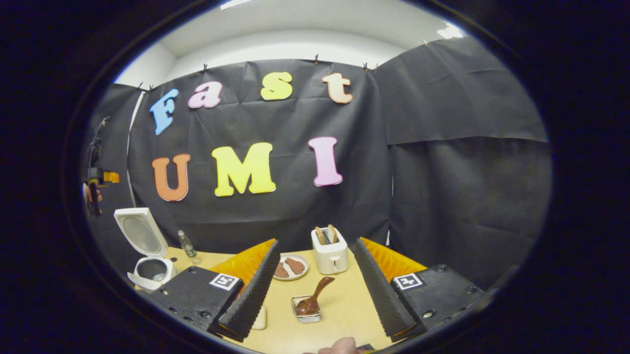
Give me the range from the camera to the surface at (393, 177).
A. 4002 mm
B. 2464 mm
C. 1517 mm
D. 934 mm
D

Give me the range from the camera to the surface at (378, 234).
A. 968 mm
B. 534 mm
A

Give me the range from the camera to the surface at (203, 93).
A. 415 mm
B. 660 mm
B

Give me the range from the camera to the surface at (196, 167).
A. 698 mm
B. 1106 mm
A

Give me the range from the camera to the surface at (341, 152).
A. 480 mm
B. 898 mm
B

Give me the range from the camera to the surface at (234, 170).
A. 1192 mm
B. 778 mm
B

